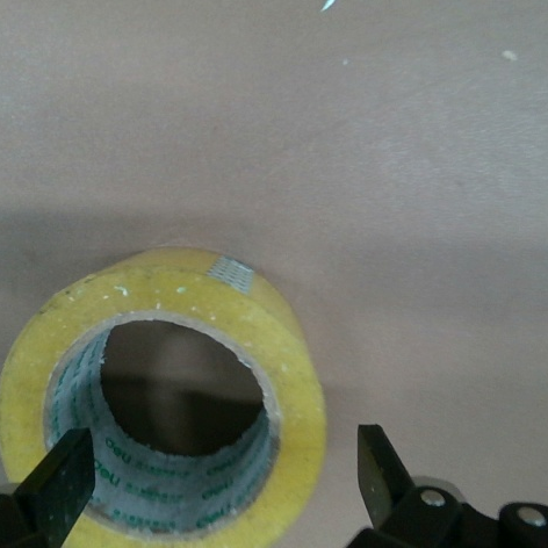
Lateral offset, tool tip to the tape at column 236, row 496? Tell me briefly.
Answer:
From here, 0.4 cm right.
Is it an upward or downward move in the gripper's image to point at the tape at column 236, row 496? Tell me briefly.
Answer:
Down, in the image.
